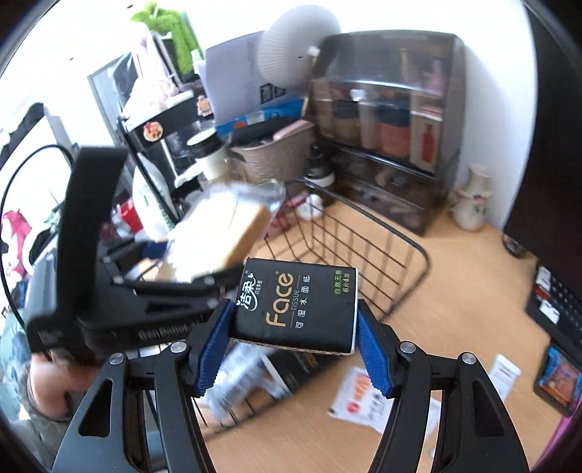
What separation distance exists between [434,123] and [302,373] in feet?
1.043

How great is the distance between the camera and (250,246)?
7.15 inches

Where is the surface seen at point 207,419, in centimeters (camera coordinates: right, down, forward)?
(-10.4, 22.0, 20.4)

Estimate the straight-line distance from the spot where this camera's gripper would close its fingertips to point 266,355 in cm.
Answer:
9.8

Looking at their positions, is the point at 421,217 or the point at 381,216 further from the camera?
the point at 381,216

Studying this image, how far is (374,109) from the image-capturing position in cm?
26.2

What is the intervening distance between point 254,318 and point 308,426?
7.40 inches

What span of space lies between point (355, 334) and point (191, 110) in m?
0.513

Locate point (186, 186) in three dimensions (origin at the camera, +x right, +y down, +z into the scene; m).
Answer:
(-0.374, -0.212, 0.733)

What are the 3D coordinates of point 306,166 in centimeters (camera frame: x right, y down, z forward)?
(3.0, -14.4, 39.8)

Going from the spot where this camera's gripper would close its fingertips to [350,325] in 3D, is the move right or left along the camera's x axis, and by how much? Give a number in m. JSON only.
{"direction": "right", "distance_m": 0.027}

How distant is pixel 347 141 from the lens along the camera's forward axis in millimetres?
345

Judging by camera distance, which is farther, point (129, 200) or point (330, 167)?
point (129, 200)

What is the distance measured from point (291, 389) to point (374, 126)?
0.350 meters

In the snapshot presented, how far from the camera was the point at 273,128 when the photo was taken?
38.4 cm

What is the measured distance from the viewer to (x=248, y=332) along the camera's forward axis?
3.90 inches

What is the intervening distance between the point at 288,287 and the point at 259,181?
34.4 cm

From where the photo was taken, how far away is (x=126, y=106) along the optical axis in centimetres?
38.6

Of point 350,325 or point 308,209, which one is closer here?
point 350,325

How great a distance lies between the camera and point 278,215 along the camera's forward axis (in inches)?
14.89

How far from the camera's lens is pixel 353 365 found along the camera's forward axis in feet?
0.743

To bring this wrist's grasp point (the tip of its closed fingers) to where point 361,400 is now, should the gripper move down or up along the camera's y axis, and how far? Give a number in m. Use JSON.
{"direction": "down", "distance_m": 0.134}

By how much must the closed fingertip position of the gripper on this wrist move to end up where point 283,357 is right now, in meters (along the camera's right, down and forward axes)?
(-0.007, 0.071, 0.067)

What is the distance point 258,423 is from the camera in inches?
7.75

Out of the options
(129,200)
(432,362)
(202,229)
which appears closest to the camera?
(432,362)

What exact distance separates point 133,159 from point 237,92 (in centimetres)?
27.5

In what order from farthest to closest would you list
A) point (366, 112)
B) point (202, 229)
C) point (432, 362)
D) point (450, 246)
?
1. point (450, 246)
2. point (366, 112)
3. point (202, 229)
4. point (432, 362)
